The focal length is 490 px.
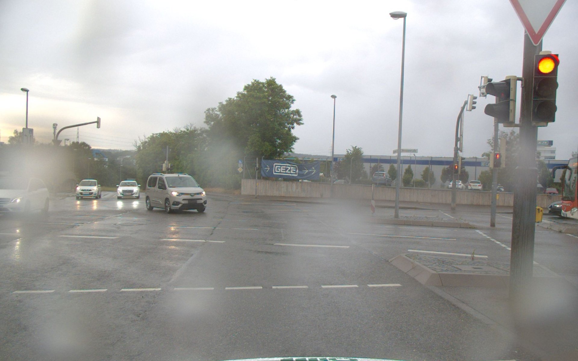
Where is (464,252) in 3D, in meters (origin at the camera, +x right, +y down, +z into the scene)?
(3.80, 1.60, 10.79)

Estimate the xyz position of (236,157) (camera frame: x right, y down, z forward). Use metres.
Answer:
(-6.04, -2.03, 51.25)

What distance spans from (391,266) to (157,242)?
5.96 metres

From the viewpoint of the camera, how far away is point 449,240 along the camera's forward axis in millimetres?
13223

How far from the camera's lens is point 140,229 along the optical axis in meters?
14.9

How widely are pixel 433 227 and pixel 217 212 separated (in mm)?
9966

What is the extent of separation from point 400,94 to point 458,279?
13.4m

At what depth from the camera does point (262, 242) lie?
39.6 feet

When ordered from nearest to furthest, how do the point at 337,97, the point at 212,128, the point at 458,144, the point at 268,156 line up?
the point at 458,144 → the point at 337,97 → the point at 268,156 → the point at 212,128

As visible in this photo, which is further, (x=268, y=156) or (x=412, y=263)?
(x=268, y=156)

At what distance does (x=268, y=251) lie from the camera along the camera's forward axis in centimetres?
1036

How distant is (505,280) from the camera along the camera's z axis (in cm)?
745

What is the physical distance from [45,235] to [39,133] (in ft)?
92.4

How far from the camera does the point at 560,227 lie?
1768 centimetres

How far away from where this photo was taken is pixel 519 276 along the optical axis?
20.9 ft

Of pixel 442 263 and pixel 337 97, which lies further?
pixel 337 97

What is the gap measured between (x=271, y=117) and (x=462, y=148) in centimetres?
2048

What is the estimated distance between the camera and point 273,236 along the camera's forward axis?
13266 millimetres

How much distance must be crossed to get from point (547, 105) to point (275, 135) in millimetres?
44168

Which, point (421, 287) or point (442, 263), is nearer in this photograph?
point (421, 287)

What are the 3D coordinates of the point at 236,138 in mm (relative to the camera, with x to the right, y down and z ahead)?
(-6411, -4215, 54814)

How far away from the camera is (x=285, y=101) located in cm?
5380

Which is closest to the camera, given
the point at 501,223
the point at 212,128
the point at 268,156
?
the point at 501,223
